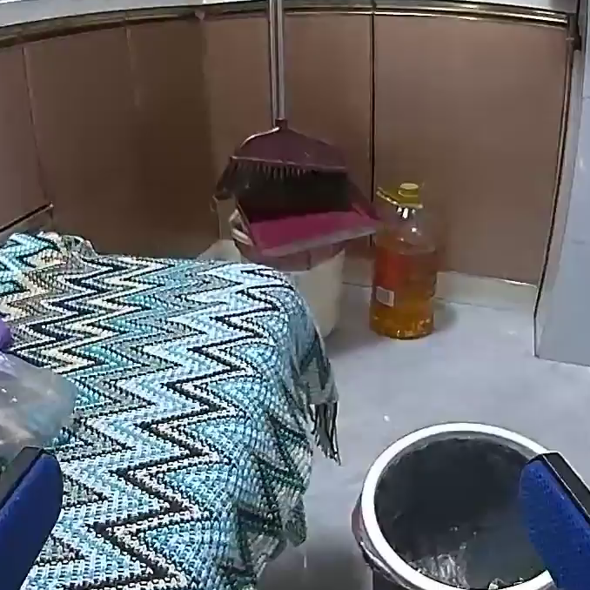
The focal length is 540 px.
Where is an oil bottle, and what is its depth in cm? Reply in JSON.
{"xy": [406, 243], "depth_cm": 114.0}
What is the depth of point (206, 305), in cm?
47.9
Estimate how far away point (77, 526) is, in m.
0.273
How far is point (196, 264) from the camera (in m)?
0.544
